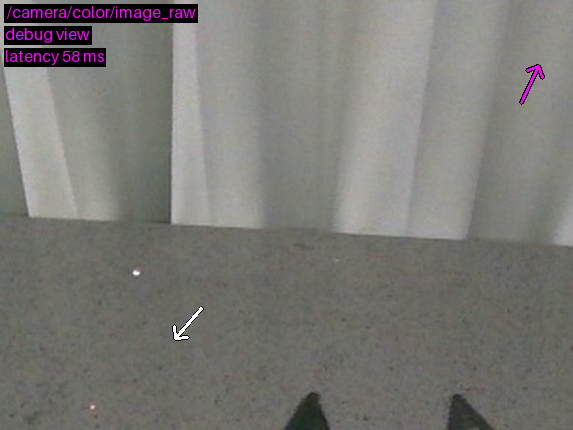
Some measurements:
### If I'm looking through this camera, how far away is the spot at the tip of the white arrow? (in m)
~0.529 metres

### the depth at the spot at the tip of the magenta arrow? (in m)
~0.595 metres

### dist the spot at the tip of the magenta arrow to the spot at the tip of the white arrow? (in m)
~0.351 metres

